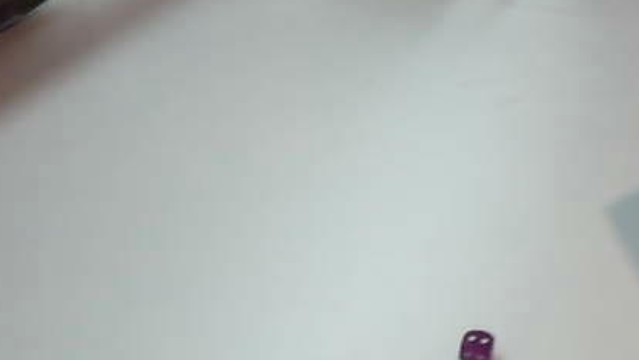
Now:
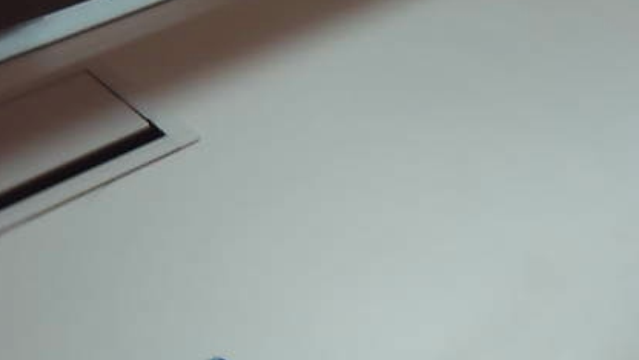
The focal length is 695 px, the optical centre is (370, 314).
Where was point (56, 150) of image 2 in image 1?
out of view
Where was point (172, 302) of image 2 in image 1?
out of view
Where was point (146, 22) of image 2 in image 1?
out of view
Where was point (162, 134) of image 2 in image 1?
out of view
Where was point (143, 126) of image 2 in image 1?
out of view
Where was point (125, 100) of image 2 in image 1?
out of view
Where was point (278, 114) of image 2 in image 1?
out of view
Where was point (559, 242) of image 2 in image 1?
out of view
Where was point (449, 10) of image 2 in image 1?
out of view
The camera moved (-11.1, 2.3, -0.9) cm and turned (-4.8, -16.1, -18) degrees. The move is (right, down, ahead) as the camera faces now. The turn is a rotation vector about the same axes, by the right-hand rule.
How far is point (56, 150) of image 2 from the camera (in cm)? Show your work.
Match in image 1: out of view, so can't triangulate
Estimated depth ≈ 36.0 cm
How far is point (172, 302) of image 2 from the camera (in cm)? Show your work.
Match in image 1: out of view, so can't triangulate
Estimated depth ≈ 28.6 cm
